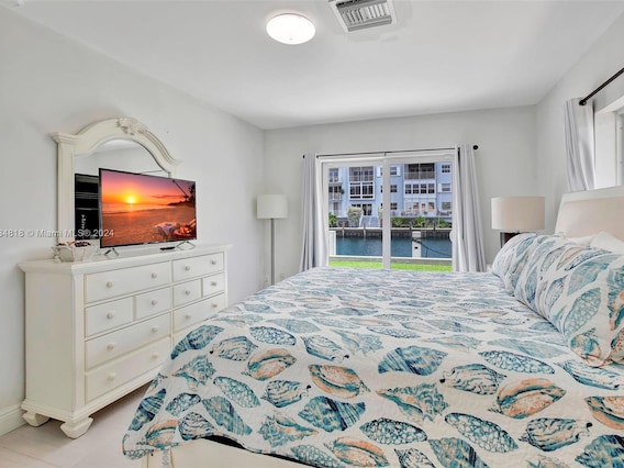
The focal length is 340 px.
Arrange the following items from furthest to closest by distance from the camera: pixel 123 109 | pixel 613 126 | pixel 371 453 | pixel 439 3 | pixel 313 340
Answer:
pixel 123 109 > pixel 613 126 > pixel 439 3 > pixel 313 340 > pixel 371 453

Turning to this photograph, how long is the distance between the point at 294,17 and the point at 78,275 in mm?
2058

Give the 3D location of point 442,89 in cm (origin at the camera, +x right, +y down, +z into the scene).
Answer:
(132, -146, 341)

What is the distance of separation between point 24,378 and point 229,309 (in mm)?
1540

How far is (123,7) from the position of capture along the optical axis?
2.13m

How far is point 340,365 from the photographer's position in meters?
1.26

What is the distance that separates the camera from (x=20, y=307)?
2221 mm

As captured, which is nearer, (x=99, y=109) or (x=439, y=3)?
(x=439, y=3)

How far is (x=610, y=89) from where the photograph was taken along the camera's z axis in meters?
2.28

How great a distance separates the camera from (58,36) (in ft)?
8.01

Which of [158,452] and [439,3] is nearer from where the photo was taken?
[158,452]

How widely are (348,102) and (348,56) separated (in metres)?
1.09

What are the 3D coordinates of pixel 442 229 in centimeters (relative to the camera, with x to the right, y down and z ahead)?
(168, -6, 435)

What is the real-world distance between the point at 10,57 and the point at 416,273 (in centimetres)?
313

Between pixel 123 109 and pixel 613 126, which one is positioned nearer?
pixel 613 126

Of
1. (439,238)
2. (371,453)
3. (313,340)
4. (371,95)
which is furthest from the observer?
(439,238)

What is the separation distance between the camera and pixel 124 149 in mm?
2870

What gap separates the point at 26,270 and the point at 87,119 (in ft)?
3.86

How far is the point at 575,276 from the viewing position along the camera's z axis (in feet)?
4.30

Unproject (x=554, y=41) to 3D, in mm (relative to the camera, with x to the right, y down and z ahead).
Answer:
(1781, -1415, 2449)

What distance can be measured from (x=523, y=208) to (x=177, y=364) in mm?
3102

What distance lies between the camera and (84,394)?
2105mm

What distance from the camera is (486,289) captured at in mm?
2187
